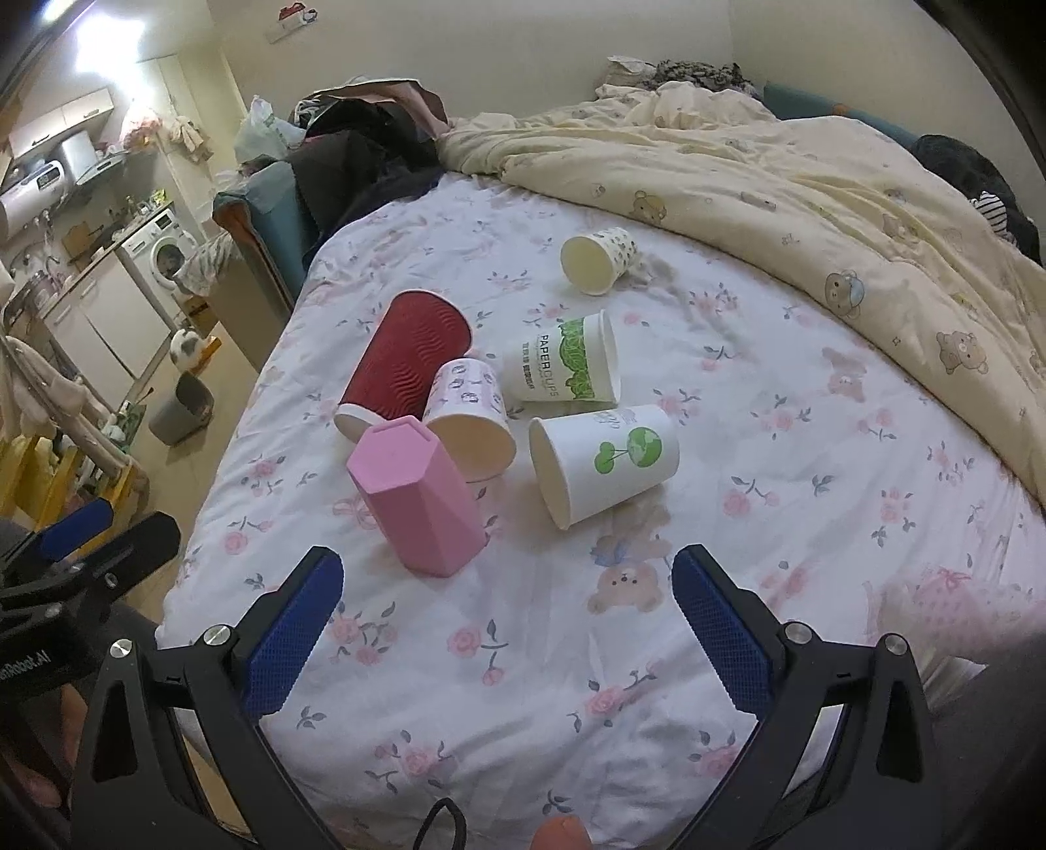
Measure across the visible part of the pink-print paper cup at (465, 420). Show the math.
True size ≈ 9.1 cm
Edges: (449, 362), (482, 480)
Apparent size = √((482 − 449)² + (480 − 362)²) = 123 px
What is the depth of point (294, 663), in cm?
7.6
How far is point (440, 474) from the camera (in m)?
0.208
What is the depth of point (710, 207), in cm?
39.4
